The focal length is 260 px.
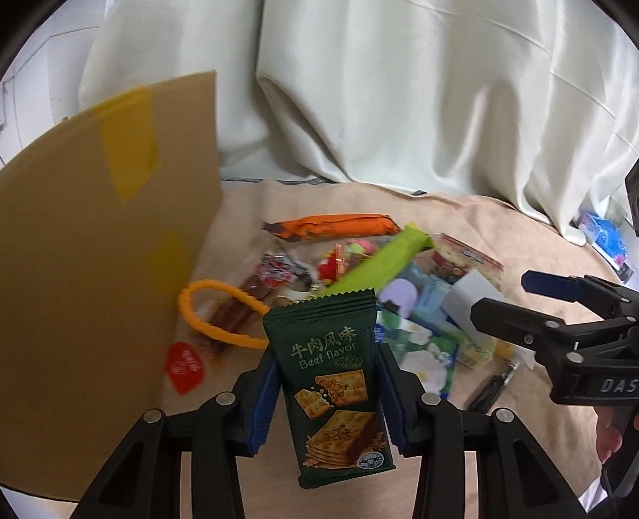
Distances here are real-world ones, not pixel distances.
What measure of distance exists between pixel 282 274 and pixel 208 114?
164 mm

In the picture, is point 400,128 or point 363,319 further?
point 400,128

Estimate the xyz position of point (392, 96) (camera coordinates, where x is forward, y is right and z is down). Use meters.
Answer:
(0.298, 0.098, -0.231)

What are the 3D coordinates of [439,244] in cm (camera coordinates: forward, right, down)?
(21.7, 10.9, -1.5)

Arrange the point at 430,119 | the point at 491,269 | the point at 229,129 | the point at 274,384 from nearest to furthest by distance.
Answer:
the point at 274,384 → the point at 491,269 → the point at 229,129 → the point at 430,119

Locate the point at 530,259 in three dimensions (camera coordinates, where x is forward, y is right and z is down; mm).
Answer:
(270, 292, -7)

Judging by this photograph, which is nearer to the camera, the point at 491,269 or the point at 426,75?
the point at 491,269

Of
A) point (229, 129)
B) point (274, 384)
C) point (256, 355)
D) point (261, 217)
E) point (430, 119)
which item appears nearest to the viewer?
point (274, 384)

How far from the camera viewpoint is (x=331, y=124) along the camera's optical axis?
30.3 cm

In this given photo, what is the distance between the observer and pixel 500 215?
0.341 m

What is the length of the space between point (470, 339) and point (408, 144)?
12.41 inches

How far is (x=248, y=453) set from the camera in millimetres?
56

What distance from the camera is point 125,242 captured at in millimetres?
100

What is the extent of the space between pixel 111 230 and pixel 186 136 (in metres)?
0.104

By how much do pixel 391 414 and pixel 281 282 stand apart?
0.138 meters

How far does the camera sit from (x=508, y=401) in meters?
0.136

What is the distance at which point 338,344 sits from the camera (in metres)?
0.094

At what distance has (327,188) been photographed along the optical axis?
0.339 meters

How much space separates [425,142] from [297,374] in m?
0.399

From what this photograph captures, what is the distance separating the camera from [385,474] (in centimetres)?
10.7

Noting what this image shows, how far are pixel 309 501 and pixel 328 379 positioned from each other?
8.6cm

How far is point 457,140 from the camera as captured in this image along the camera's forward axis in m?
0.342

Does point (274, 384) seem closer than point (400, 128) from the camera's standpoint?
Yes
